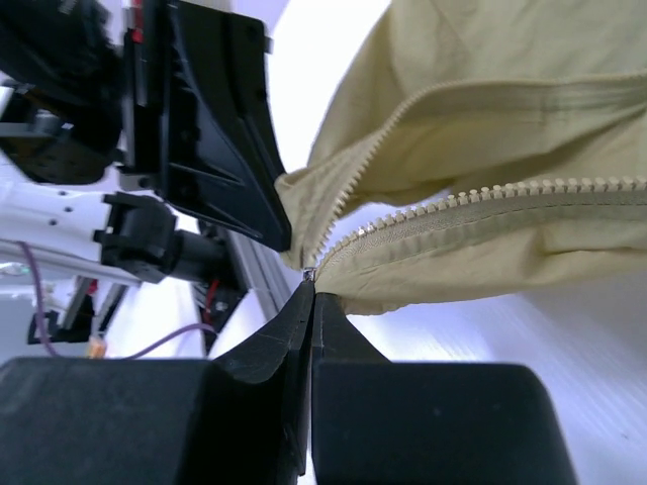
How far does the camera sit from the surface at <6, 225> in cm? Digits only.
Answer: 38.7
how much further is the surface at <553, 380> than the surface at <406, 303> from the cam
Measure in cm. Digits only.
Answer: 5.8
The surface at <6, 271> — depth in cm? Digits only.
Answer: 125.4
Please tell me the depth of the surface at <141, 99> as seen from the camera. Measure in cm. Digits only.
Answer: 19.7
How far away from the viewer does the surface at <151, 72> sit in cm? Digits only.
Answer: 18.9
